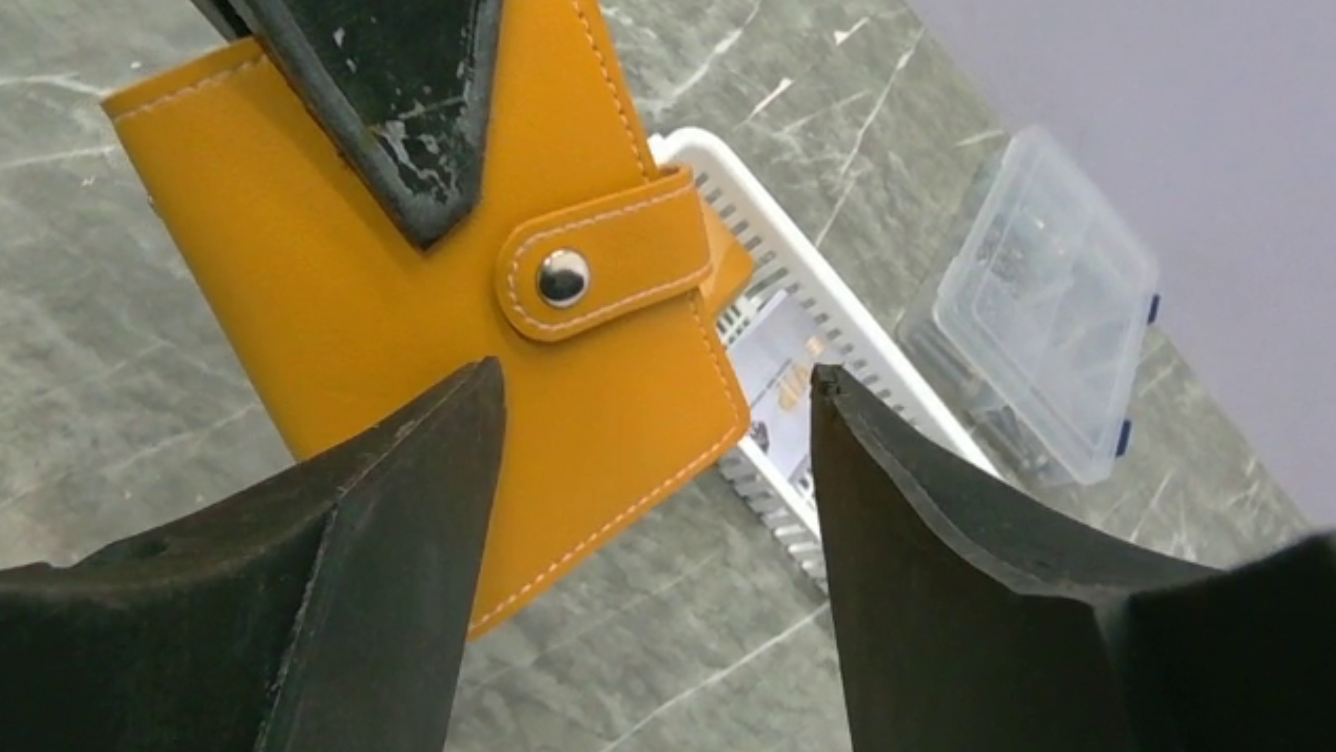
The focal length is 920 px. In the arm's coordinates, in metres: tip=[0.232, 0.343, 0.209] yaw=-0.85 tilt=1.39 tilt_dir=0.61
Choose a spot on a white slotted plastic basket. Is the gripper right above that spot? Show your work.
White slotted plastic basket: pixel (795, 270)
Where the gripper would land: (612, 404)
Gap right in the picture ≈ 0.174 m
Gap up in the picture ≈ 0.149 m
Picture right, in the arm's axes = (cos(yaw), sin(yaw)) = (cos(-0.85), sin(-0.85)) = (0.660, -0.751)
Picture up, in the arm's axes = (-sin(yaw), cos(yaw)) = (0.751, 0.660)
Move = gap right · picture right + gap up · picture up = 0.174 · (0.660, -0.751) + 0.149 · (0.751, 0.660) = (0.227, -0.032) m
Target = tip + move = (0.232, 0.343) + (0.227, -0.032) = (0.459, 0.311) m
Distance to move = √(0.227² + (-0.032)²) = 0.229 m
Lined up (within 0.02 m)? 0.229 ≥ 0.02, so no
